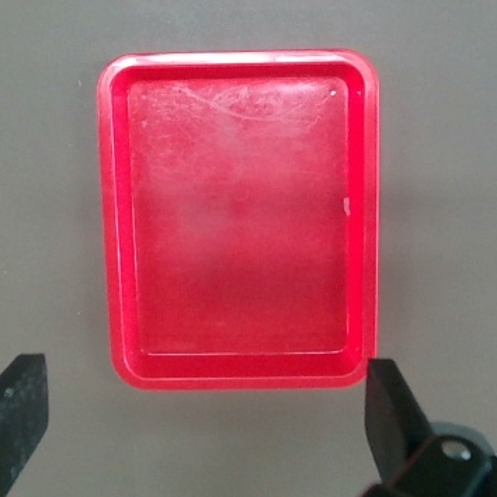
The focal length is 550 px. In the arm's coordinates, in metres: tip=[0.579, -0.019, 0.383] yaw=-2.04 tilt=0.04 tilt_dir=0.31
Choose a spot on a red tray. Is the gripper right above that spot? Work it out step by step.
Red tray: pixel (236, 221)
Spot straight below the gripper: (243, 196)
Offset right in the picture ≈ -0.007 m
Offset up in the picture ≈ -0.025 m
Picture right, in the arm's axes = (cos(yaw), sin(yaw)) = (cos(-2.04), sin(-2.04)) = (-0.452, -0.892)
Picture up, in the arm's axes = (-sin(yaw), cos(yaw)) = (0.892, -0.452)
Move = offset right × picture right + offset up × picture up = -0.007 × (-0.452, -0.892) + (-0.025) × (0.892, -0.452) = (-0.019, 0.018) m
New position = tip + move = (0.579, -0.019) + (-0.019, 0.018) = (0.560, -0.001) m
Distance to move = √((-0.019)² + 0.018²) = 0.026 m
Lined up (within 0.02 m)? 0.026 ≥ 0.02, so no
